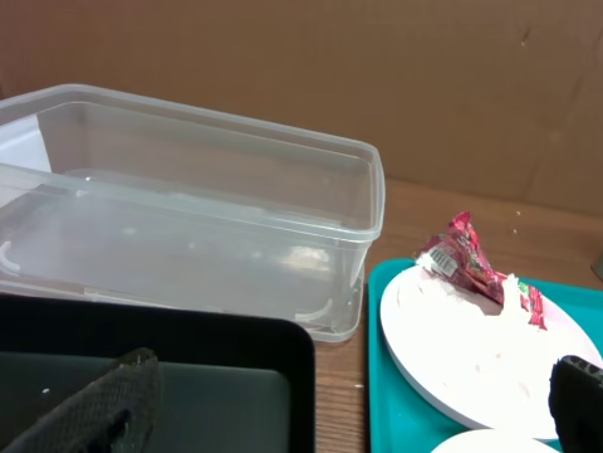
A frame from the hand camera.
> How far are the gripper fingertips from the large white plate at pixel (525, 420)? Reply in plain English.
The large white plate at pixel (525, 420) sits 9.7 inches from the gripper's fingertips.
